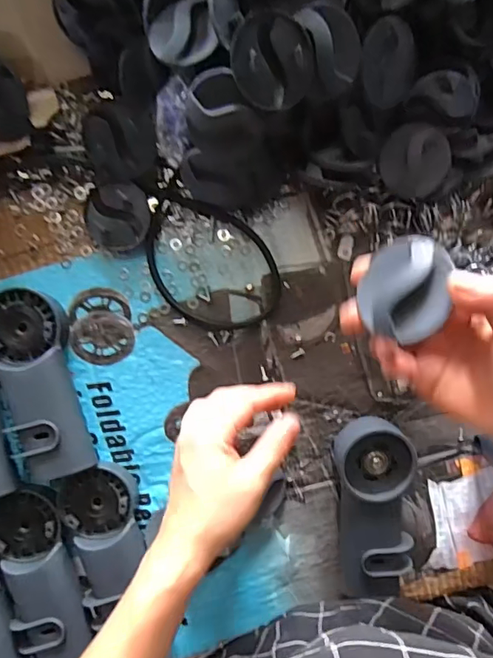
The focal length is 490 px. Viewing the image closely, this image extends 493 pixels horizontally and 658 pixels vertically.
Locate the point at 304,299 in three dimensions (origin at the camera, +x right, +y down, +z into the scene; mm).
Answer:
(55, -22, 450)

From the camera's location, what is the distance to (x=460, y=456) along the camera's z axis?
446 millimetres

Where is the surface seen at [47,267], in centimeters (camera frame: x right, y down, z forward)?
(-17.3, -4.9, 46.3)

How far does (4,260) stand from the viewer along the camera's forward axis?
463 millimetres

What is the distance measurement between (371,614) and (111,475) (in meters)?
0.25

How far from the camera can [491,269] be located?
425mm

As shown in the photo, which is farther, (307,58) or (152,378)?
(152,378)

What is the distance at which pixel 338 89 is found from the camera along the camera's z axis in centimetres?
38.5

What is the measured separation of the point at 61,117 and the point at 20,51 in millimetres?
49

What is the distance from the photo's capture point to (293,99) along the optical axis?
382 mm

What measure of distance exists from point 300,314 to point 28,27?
0.986 ft

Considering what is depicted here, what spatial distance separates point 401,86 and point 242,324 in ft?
0.75

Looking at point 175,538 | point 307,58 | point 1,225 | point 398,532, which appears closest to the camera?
point 175,538

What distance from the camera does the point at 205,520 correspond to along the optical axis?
0.967 feet

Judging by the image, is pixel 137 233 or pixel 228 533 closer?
pixel 228 533

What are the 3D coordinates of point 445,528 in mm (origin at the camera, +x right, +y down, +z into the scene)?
(196, 197, 440)

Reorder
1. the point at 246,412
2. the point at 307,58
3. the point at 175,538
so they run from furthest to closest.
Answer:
the point at 307,58, the point at 246,412, the point at 175,538

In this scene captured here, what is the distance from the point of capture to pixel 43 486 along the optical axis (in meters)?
0.43

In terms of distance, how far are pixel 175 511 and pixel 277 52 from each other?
12.53 inches

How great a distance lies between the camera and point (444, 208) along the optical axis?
0.44 m

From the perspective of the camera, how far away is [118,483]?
43.2 cm

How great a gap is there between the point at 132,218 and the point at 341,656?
14.43 inches

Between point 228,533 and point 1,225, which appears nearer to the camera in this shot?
point 228,533
